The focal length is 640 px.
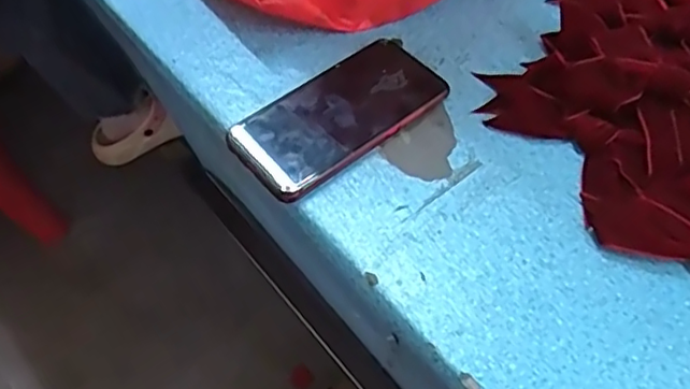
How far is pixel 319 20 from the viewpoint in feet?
1.637

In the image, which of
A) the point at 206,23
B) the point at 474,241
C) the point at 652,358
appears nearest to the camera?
the point at 652,358

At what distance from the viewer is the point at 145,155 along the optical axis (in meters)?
1.203

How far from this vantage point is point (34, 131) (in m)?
1.112

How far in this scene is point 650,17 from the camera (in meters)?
0.476

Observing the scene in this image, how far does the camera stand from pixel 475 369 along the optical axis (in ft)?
1.197

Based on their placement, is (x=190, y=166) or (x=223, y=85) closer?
(x=223, y=85)

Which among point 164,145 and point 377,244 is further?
point 164,145

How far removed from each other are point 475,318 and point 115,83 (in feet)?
2.821

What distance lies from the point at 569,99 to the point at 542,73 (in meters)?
0.029

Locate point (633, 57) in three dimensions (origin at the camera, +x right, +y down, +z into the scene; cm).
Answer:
(19.9, -9.5, 44.4)

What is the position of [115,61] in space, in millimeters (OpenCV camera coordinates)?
(-369, -214, 1021)

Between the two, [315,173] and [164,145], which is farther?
[164,145]

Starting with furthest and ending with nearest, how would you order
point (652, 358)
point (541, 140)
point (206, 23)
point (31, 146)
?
1. point (31, 146)
2. point (206, 23)
3. point (541, 140)
4. point (652, 358)

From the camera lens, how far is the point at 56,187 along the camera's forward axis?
1198 mm

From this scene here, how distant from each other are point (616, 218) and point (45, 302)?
1080mm

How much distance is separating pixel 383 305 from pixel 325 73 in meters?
0.188

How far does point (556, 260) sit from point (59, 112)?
3.100ft

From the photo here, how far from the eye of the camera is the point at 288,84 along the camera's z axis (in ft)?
1.576

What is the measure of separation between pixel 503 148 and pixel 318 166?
5.23 inches

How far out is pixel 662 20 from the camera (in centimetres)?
47.5

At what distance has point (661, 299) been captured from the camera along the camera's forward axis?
391 millimetres

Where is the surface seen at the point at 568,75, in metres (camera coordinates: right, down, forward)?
(0.159, -0.085, 0.458)
